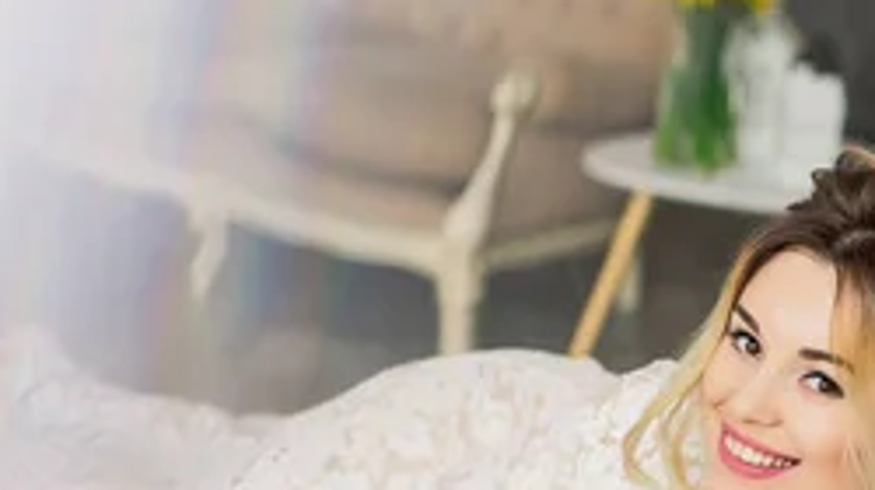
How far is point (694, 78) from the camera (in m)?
3.24
